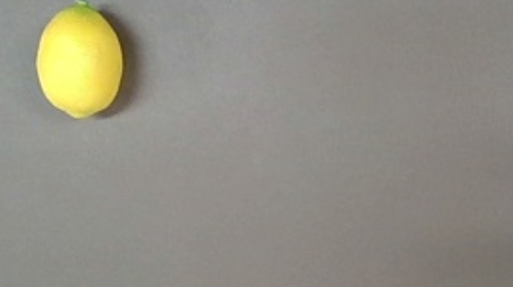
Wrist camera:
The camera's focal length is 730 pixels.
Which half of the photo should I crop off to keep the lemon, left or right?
Right.
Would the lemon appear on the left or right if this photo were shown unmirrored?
Left.
